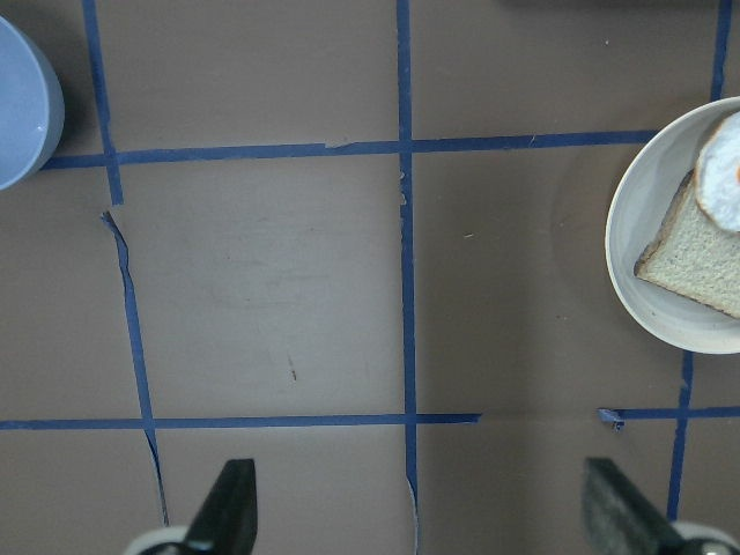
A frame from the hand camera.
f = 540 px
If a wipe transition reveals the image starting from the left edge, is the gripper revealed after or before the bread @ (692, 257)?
before

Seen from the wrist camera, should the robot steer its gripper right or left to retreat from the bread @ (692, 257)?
left

